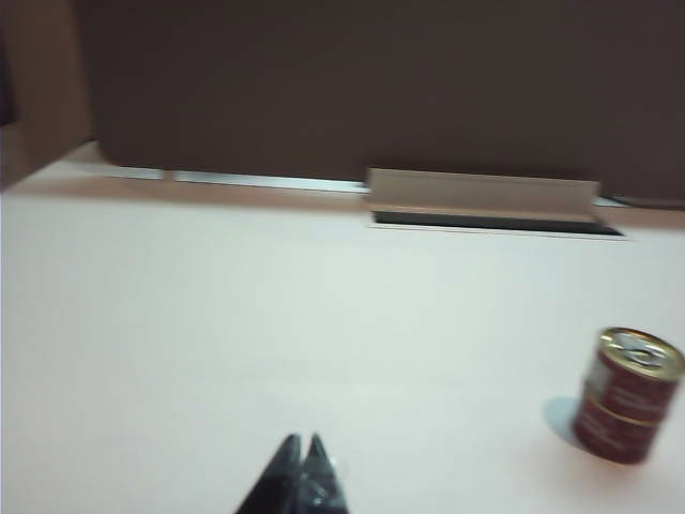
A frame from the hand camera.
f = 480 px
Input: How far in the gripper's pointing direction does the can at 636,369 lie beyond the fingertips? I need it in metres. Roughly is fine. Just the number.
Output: 0.17
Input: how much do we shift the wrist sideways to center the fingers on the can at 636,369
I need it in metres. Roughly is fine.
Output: right 0.18
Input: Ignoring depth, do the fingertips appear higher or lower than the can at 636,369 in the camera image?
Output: lower
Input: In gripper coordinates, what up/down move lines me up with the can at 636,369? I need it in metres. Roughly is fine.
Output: down 0.13
